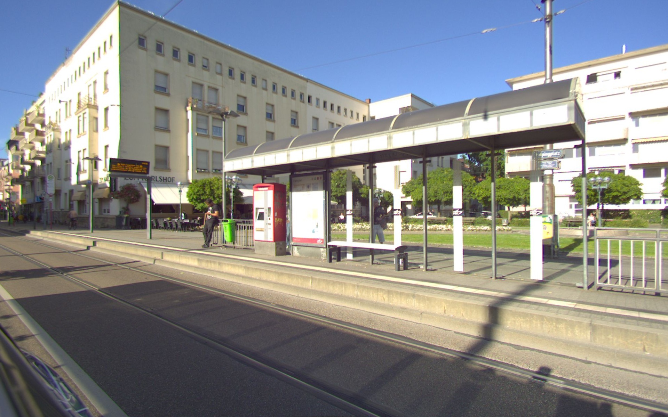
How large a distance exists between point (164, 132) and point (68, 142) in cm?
1652

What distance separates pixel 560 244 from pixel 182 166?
3095cm

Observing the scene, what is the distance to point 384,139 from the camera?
6028 mm

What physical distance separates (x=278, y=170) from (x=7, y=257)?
10238mm

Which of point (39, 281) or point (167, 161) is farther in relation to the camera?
point (167, 161)

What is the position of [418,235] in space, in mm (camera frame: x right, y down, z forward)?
(4795, 1480, 18694)

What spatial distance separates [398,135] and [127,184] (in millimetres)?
28859

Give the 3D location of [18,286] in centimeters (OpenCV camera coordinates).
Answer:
(-624, 156, 698)

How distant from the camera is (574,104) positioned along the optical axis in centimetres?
424

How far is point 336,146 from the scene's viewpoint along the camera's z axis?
6.72 metres

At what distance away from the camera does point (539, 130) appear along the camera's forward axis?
18.6 feet

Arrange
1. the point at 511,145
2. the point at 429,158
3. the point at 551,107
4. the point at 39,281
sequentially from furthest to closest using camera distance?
1. the point at 39,281
2. the point at 429,158
3. the point at 511,145
4. the point at 551,107

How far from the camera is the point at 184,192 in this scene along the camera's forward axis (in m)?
31.5

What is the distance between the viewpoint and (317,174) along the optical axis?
8.81m

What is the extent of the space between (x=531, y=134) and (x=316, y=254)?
17.5 feet

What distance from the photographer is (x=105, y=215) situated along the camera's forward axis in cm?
3157

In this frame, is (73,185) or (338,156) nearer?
(338,156)

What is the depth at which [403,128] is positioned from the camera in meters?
5.76

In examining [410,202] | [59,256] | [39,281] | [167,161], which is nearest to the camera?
[39,281]

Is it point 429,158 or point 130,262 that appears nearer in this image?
point 429,158

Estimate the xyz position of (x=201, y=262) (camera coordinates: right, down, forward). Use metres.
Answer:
(-3.13, 1.32, 8.54)

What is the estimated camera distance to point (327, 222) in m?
8.63

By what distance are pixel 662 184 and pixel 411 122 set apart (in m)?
45.6
